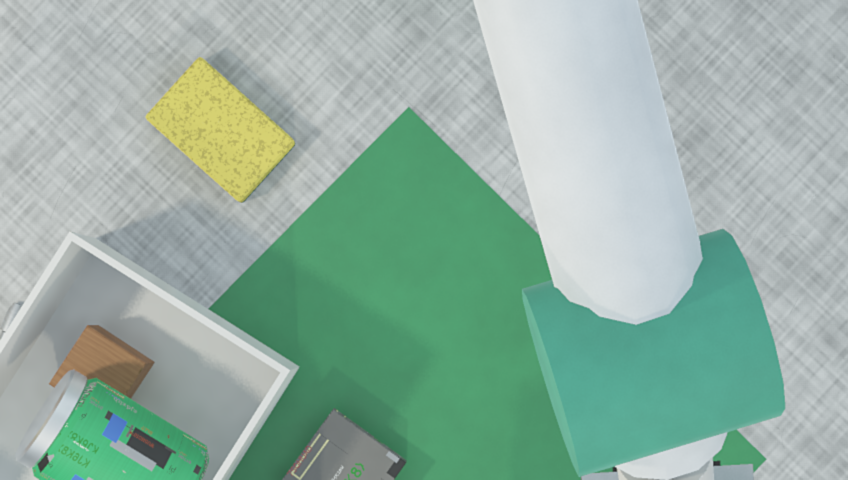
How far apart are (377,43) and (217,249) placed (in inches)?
8.52

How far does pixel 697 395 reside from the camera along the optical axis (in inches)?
42.03

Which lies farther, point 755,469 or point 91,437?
point 755,469

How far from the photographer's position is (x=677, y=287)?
1067 mm

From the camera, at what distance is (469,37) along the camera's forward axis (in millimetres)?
1677

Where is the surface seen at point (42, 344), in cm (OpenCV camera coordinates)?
(-31.4, 8.6, 166.2)

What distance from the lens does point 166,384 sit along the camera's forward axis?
5.450 ft

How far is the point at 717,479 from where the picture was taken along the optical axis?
1229 mm

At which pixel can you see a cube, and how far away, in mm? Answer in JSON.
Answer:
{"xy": [106, 361], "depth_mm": 1606}

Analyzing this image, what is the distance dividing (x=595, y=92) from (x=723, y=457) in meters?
0.70

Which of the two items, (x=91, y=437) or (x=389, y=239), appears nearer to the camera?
(x=91, y=437)

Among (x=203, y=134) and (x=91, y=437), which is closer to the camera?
(x=91, y=437)

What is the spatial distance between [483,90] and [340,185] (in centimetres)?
14.2

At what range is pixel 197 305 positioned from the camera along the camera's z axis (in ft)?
5.34

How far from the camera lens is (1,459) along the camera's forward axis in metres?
1.66

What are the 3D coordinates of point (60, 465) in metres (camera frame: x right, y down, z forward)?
(-0.274, 0.170, 1.519)

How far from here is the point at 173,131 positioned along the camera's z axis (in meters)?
1.65

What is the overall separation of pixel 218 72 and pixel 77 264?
194 millimetres
